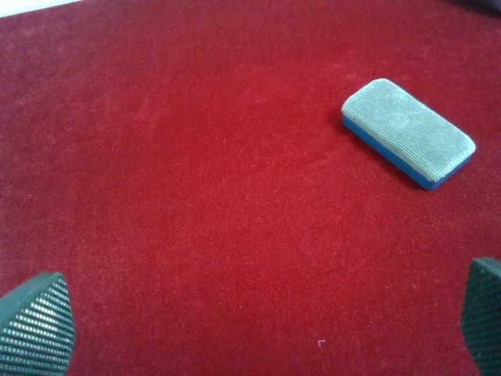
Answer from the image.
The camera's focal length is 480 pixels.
Operator: In this image, is the grey rectangular sponge narrower than 1.3 inches?
Robot: No
Operator: how long is the grey rectangular sponge actually, not in the image
(Unit: inches)
Robot: ~4.4 inches
Operator: Depth estimate for the grey rectangular sponge, please. (Unit: inches)
Robot: ~16.0 inches
